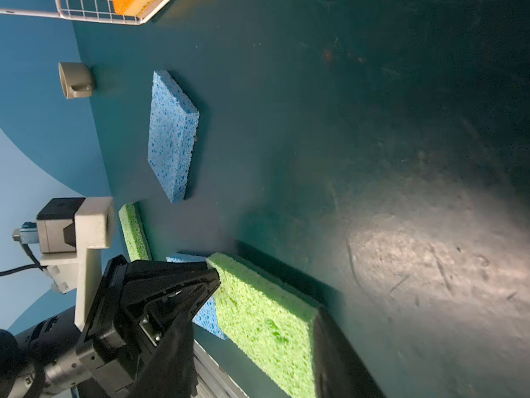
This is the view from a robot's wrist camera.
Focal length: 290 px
is the light blue sponge at 206,319 left of the jaws
yes
Tell me how far the end effector's fingertips are from the green sponge at 265,317. Report lengths in inches.
4.9
how far away is the light blue sponge at 206,319 from the camera in this shot
Report lengths in inches.
12.4
